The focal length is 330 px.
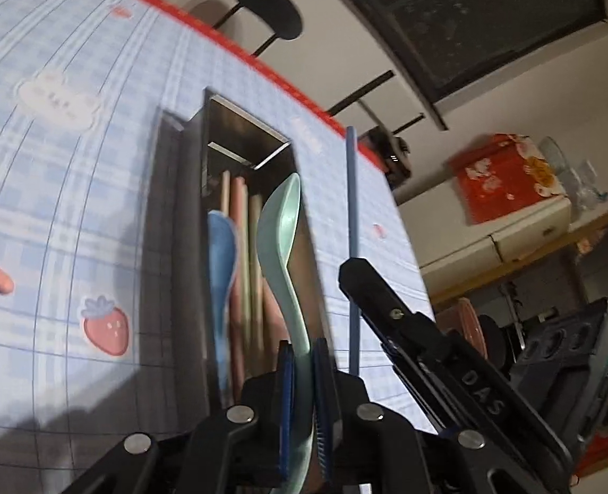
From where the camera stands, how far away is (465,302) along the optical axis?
39.90 inches

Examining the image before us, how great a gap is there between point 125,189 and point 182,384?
0.385 feet

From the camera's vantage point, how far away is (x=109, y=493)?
45mm

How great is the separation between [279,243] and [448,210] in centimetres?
180.5

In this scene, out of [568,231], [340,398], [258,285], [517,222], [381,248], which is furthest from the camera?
[568,231]

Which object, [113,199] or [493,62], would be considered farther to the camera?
[493,62]

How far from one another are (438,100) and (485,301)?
94.82 inches

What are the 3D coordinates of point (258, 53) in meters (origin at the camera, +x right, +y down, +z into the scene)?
(-0.139, -0.604, 0.887)

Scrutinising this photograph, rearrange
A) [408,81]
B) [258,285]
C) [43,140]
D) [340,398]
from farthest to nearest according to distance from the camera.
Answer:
1. [408,81]
2. [258,285]
3. [43,140]
4. [340,398]

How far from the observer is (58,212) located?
134mm

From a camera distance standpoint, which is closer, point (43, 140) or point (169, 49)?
point (43, 140)

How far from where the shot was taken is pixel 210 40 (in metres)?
0.348

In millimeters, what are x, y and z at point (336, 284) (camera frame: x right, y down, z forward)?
(31, 36, 313)

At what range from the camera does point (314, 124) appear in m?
0.474

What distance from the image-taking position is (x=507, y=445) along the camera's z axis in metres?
0.080

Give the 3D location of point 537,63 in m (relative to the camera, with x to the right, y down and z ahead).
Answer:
(1.235, -1.009, 1.205)

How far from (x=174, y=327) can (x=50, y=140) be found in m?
0.134

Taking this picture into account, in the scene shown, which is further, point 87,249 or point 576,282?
point 576,282

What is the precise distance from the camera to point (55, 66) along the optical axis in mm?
155

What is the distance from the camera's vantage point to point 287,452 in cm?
6.6

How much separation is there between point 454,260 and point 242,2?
154.4cm

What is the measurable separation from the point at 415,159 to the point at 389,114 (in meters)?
0.427

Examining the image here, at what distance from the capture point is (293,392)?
99mm
